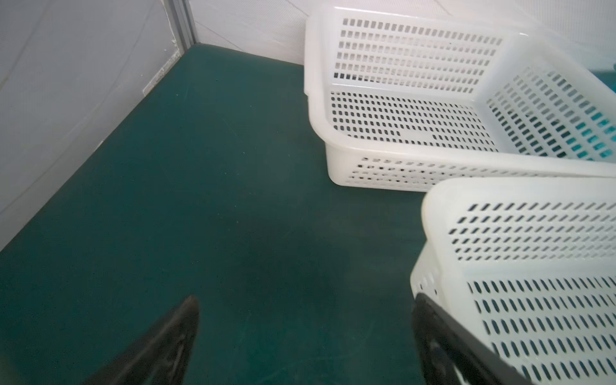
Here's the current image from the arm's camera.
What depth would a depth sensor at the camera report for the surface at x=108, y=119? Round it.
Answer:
It's roughly 12 inches from the lens.
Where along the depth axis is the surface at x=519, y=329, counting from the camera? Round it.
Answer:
Close to 7 inches.
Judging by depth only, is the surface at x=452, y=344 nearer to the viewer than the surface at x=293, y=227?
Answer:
Yes.
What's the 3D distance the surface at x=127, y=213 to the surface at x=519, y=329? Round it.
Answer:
Somewhere around 15 inches.
